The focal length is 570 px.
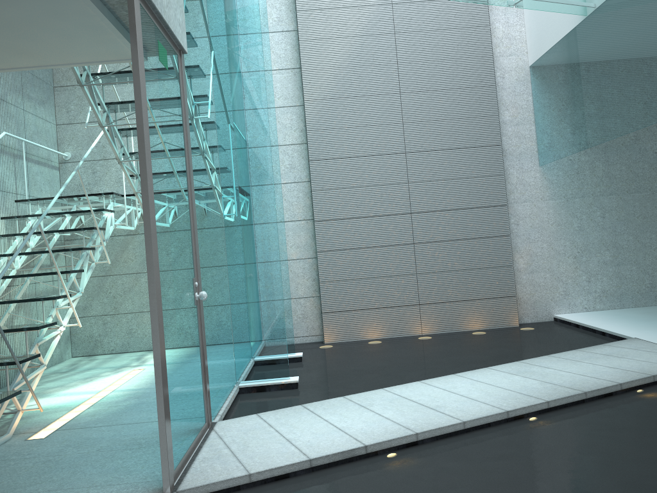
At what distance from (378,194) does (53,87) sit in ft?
11.8

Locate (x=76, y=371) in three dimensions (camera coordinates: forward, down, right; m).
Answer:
(5.03, 1.28, -2.23)

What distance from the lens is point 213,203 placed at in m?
3.74

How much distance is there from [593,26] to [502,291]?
2595mm

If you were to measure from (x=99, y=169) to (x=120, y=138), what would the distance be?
176 centimetres

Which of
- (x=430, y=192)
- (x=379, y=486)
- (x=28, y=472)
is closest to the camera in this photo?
(x=379, y=486)

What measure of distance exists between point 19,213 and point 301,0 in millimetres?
3414

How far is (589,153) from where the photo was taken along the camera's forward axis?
605 cm

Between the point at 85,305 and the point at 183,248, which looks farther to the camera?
the point at 85,305

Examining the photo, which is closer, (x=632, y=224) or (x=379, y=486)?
(x=379, y=486)

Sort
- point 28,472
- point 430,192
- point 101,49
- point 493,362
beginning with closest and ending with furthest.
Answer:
point 28,472
point 101,49
point 493,362
point 430,192

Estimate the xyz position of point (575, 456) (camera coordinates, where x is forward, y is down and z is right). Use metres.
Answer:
(2.40, 0.97, 1.04)

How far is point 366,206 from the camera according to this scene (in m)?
5.80

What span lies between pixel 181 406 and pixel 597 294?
16.2 ft

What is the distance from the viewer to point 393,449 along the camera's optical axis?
8.64ft

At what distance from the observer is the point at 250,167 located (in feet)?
13.4

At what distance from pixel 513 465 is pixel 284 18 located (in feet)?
16.5

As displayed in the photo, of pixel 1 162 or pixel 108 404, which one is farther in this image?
pixel 1 162

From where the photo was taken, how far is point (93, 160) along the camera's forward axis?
19.5 ft

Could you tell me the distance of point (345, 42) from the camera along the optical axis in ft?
19.2

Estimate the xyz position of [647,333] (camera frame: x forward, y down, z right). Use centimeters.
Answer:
(457, 86, 257)

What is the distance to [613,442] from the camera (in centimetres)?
251

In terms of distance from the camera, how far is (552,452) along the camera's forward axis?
246 cm
